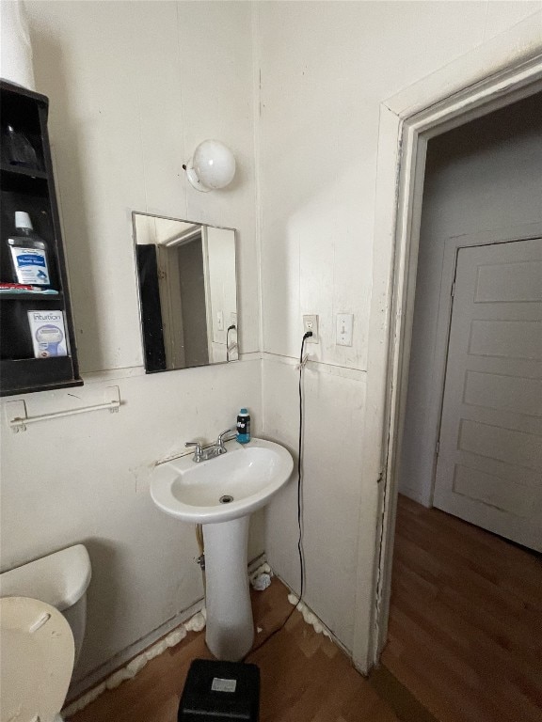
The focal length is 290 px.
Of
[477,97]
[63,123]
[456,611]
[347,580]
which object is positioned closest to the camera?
[477,97]

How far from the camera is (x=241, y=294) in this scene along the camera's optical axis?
1.35 meters

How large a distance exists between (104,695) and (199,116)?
7.48ft

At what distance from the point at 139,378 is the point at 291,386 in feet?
2.07

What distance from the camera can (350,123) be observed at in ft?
3.08

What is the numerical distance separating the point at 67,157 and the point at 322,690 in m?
2.10

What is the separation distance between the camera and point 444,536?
6.23ft

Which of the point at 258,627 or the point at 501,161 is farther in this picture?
the point at 501,161

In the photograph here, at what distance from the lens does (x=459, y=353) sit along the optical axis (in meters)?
1.92

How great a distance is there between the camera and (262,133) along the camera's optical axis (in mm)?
1260

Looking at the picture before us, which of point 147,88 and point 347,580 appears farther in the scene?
point 347,580

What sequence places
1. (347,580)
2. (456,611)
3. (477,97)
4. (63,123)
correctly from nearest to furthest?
(477,97) → (63,123) → (347,580) → (456,611)

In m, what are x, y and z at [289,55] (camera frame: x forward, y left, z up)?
(1.09, -0.07, 1.16)

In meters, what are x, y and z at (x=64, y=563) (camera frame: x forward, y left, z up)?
(0.94, 0.68, -0.67)

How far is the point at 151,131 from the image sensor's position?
1.02 meters

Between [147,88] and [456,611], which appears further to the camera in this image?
[456,611]

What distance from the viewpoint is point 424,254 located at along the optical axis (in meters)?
2.03

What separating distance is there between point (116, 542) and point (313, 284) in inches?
50.0

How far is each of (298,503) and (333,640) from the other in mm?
600

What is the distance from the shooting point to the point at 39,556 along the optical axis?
97 cm

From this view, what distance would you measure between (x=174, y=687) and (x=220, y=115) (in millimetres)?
2302

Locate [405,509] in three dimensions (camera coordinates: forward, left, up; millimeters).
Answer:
(2172, -1017, -1124)

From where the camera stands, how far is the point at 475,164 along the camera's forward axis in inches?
68.1
